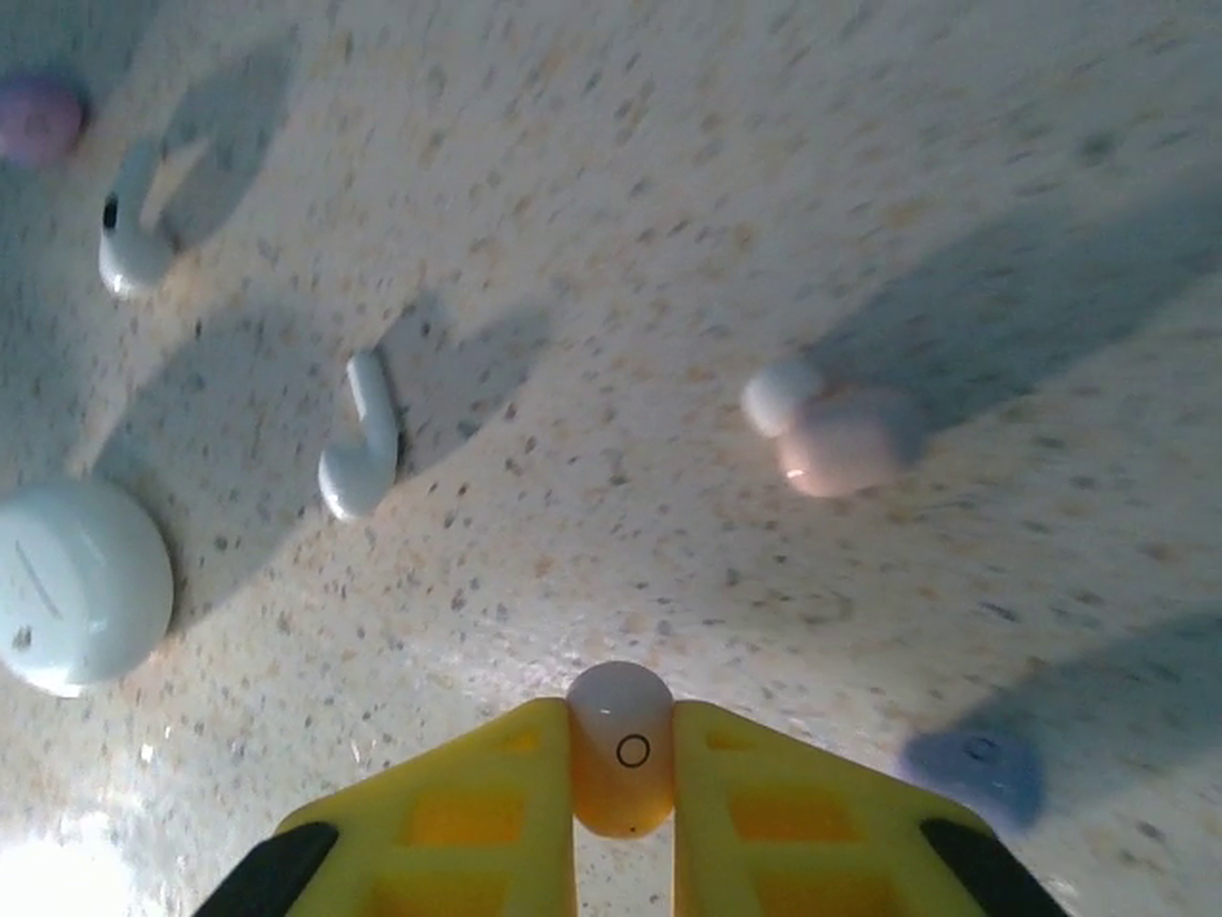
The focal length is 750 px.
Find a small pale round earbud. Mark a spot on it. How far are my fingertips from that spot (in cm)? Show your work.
Where the fingertips would meet: pixel (624, 744), depth ≈ 9.3 cm
Small pale round earbud: pixel (354, 472), depth ≈ 14.2 cm
Forward = object depth - fingertip depth = 14.2 - 9.3 = 4.9 cm
Right of the fingertips ≈ -5.1 cm
Down from the fingertips ≈ -3.3 cm
Straight-line distance = √(forward² + right² + down²) = √(4.9² + (-5.1)² + (-3.3)²) = 7.8 cm
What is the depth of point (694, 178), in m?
0.12
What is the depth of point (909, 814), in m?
0.06
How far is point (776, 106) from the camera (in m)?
0.12
